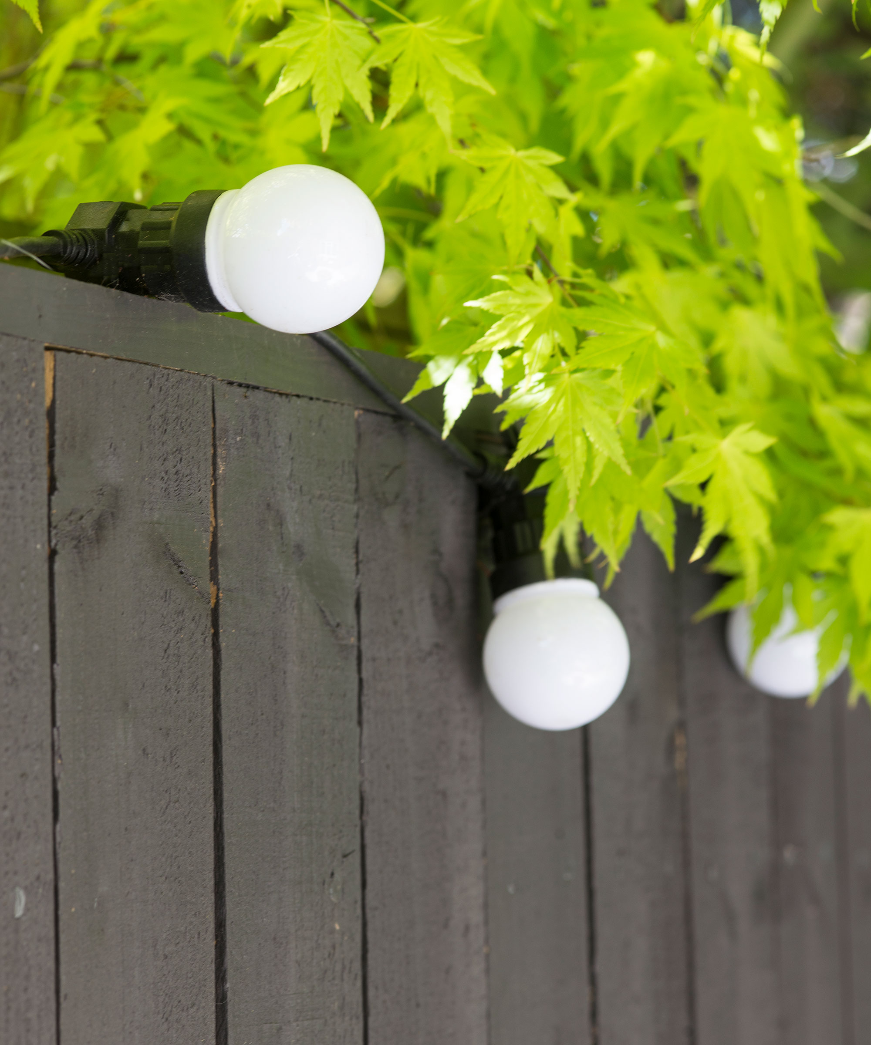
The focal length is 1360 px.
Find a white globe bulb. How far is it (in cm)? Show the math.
Location: (294, 248)
Edge pixels: (206, 254), (382, 241)
Size in pixels = √((382 - 206)² + (254 - 241)²) = 176 px
Actual size ≈ 5.6 cm
Distance from the camera = focal length × actual size / size in pixels = 1360 × 5.6 / 176 = 43.3 cm
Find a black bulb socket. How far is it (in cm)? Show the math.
Location: (142, 248)
Edge pixels: (44, 233), (205, 254)
Size in pixels = √((205 - 44)² + (254 - 233)²) = 162 px
Actual size ≈ 5.4 cm
Distance from the camera = focal length × actual size / size in pixels = 1360 × 5.4 / 162 = 45.3 cm
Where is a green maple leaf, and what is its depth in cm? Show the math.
Location: (732, 492)
Edge pixels: (721, 438), (751, 594)
Size in pixels = √((751 - 721)² + (594 - 438)²) = 159 px
Actual size ≈ 6.2 cm
Distance from the camera = focal length × actual size / size in pixels = 1360 × 6.2 / 159 = 53.0 cm
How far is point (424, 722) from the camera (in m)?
0.553
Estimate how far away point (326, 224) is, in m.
0.431
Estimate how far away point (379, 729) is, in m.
0.533
